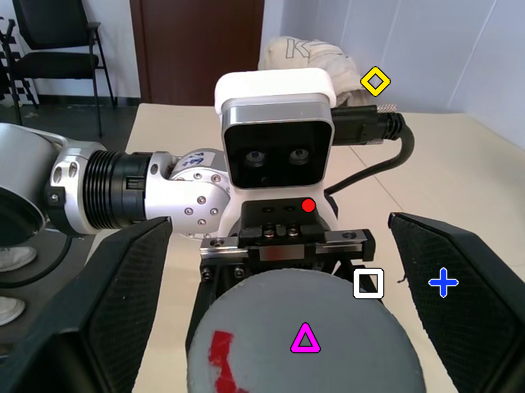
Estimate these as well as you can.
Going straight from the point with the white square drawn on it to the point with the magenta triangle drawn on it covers 64 mm.
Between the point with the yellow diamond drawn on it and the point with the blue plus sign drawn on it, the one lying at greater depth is the point with the yellow diamond drawn on it.
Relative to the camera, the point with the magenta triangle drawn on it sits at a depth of 68 mm.
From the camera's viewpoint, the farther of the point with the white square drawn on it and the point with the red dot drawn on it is the point with the red dot drawn on it.
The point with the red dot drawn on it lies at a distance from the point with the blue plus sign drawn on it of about 75 mm.
